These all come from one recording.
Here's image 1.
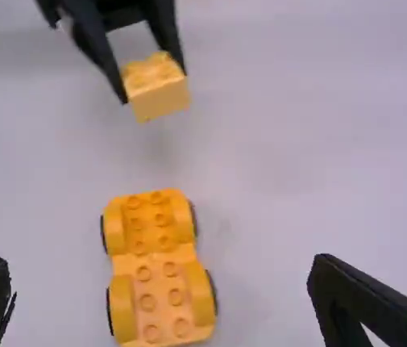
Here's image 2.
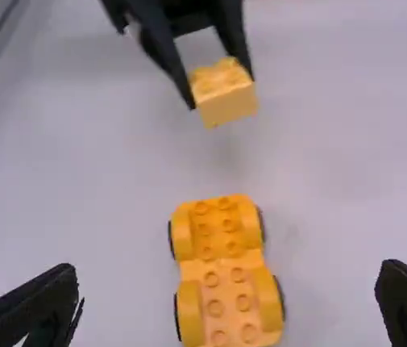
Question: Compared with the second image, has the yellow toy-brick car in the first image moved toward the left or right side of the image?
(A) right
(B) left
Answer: (B) left

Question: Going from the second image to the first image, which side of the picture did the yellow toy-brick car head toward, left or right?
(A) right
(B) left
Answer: (B) left

